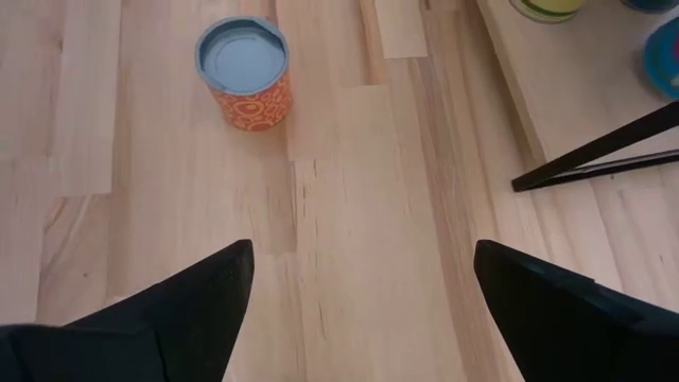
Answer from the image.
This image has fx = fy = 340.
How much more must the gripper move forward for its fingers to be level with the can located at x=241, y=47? 0.174 m
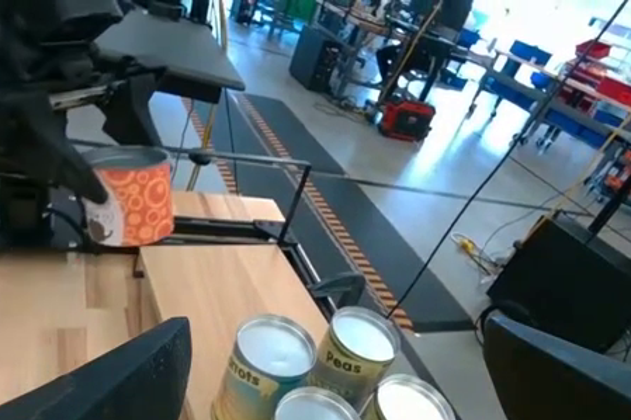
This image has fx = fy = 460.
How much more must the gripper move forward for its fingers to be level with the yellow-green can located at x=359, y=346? 0.256 m
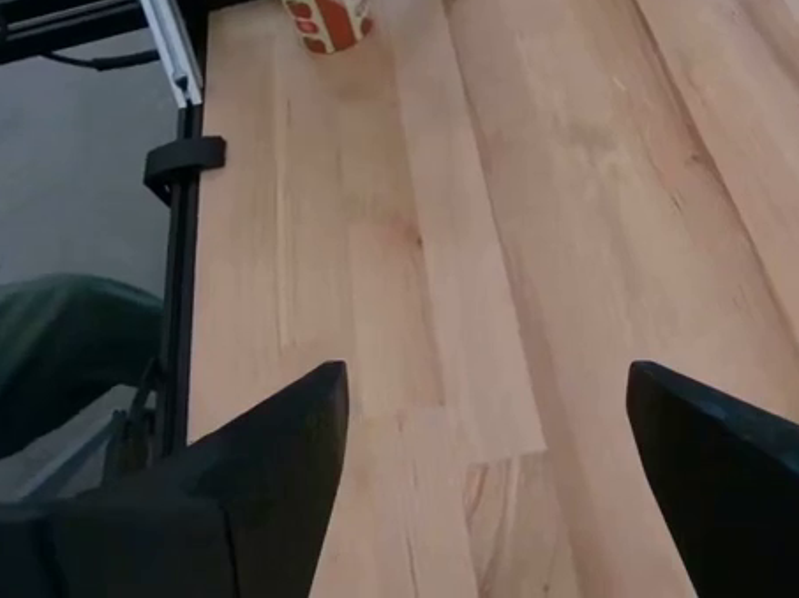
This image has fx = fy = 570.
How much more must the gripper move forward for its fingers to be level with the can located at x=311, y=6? 0.364 m
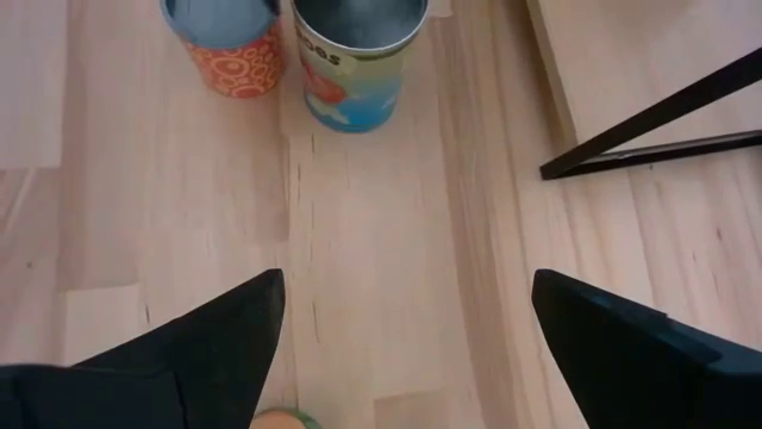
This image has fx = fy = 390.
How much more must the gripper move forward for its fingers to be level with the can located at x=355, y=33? 0.108 m
